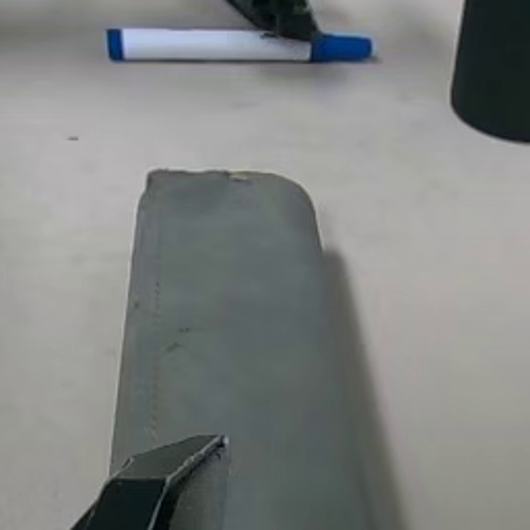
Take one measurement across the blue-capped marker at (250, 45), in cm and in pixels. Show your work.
Real size ≈ 12.2 cm
Edges: (106, 44), (372, 47)
Size in pixels = √((372 − 106)² + (47 − 44)²) = 266 px
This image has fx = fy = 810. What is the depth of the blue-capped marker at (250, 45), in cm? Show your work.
Depth = focal length × real size ÷ size in pixels = 810 × 12.2 ÷ 266 = 37.2 cm
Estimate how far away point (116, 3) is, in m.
0.40
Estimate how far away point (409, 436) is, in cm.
22.0
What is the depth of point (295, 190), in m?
0.27
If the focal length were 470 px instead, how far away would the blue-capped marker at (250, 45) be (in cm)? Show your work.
Depth = focal length × real size ÷ size in pixels = 470 × 12.2 ÷ 266 = 21.6 cm
